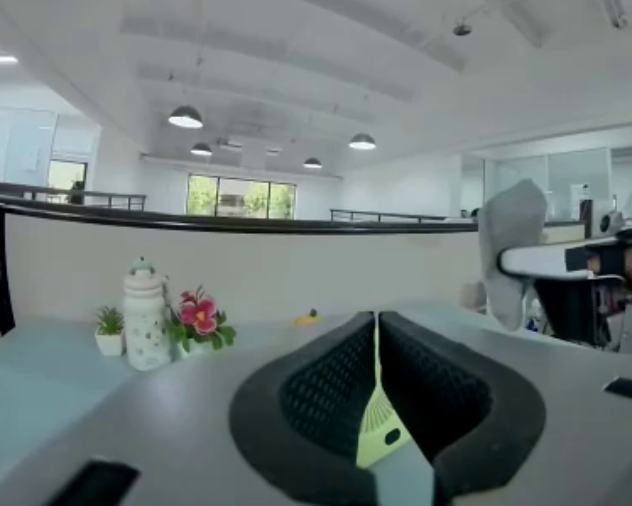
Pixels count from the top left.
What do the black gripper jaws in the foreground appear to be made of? The black gripper jaws appear to be made of rubber or a flexible plastic.
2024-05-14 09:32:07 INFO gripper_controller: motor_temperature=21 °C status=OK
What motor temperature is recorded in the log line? 21 °C
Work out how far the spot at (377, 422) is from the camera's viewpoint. Roughly 0.32 meters.
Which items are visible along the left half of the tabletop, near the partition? A small green plant in a white pot, a white patterned bottle, and a pink flower with green leaves are visible.
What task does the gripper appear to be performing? Grasping or handling a light green object
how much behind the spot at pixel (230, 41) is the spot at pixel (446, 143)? Roughly 0.79 meters.
